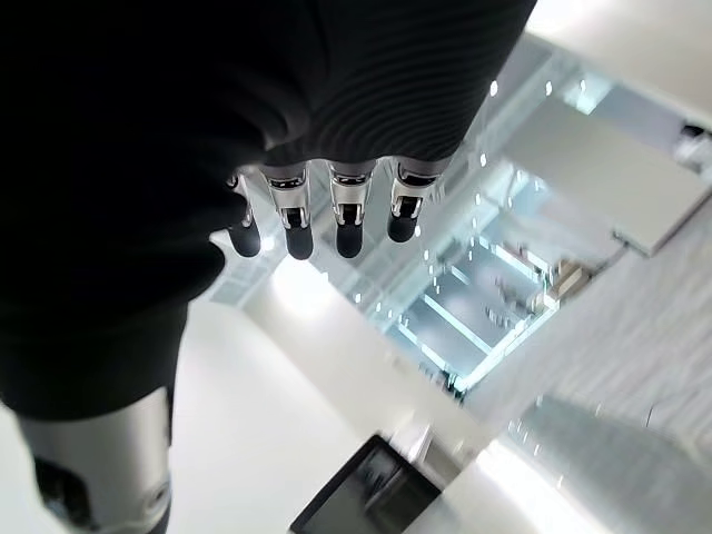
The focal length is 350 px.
Q1. I want to know how far pixel (349, 92) is from the camera. (Unit: cm) Return JSON.
A1. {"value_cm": 6.2}

Q2. How far from the camera would you say pixel (122, 441) is (cm)? Return JSON.
A2. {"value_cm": 6.0}

Q3. Checking: how far is pixel (364, 100) from my camera right now (cm)? Return JSON.
A3. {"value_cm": 6.4}

Q4. Report the point-to-point distance between pixel (122, 441) and pixel (349, 92). (Unit: cm) Return JSON.
A4. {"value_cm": 7.2}

Q5. Going by depth from the camera, is pixel (369, 478) the nearer one relative to pixel (304, 55)? Return JSON.
A5. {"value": false}

Q6. Checking: how far is pixel (453, 98) from pixel (385, 140) (cm)? Return JSON.
A6. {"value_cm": 1.6}

Q7. Depth reading at pixel (453, 98) (cm)? Return JSON.
A7. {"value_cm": 6.7}

